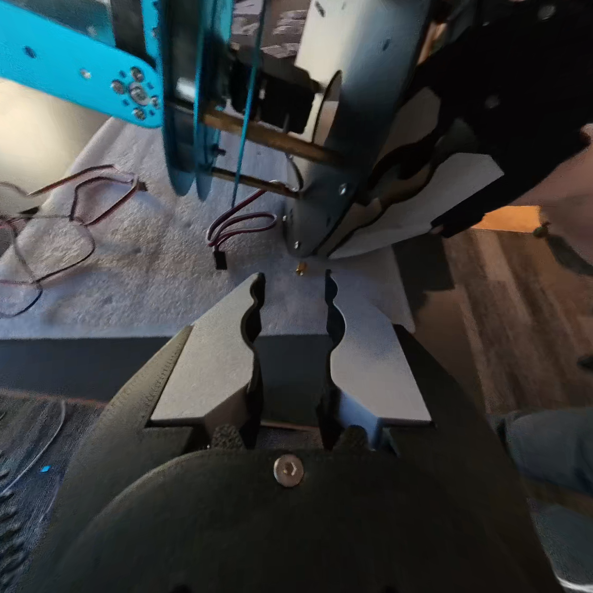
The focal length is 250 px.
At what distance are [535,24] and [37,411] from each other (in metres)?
1.664

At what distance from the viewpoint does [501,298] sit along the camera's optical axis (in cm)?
140.0

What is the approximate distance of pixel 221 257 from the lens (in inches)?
6.87

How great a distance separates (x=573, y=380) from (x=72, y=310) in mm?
1801

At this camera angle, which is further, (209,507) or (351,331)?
(351,331)

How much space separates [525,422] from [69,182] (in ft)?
3.191

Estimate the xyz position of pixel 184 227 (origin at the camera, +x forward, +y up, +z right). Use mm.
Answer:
(195, 54, -88)

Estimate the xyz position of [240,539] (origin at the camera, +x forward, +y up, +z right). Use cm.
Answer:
(4.2, -4.1, -0.9)

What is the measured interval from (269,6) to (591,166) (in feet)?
2.479

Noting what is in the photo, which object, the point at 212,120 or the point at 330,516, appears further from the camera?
the point at 212,120

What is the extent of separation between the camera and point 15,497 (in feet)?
2.978

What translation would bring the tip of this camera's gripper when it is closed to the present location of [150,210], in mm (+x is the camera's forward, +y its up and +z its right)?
(51, 56, -119)

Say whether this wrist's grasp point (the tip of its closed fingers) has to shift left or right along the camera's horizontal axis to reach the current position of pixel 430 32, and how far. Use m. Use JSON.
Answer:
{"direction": "right", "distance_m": 0.037}

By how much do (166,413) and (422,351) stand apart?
0.078 meters

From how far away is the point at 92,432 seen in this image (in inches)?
2.42

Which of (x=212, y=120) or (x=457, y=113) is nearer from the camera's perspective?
(x=212, y=120)

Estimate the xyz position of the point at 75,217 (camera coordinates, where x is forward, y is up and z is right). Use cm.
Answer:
(19.9, 6.3, -17.7)

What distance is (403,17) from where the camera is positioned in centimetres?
7.6

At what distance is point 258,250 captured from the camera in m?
0.184

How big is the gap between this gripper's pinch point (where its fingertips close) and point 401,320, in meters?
0.074

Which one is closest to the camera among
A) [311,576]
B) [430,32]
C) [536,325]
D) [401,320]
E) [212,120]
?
[311,576]

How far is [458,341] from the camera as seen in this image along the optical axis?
15.3 cm

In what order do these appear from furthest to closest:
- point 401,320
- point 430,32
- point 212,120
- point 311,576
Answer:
point 401,320 → point 212,120 → point 430,32 → point 311,576

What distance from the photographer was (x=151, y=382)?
72 millimetres

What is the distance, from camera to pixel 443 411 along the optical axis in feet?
0.212

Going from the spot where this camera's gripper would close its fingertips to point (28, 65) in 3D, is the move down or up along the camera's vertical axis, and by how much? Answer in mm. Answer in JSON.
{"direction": "up", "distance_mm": 75}

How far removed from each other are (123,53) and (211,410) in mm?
134
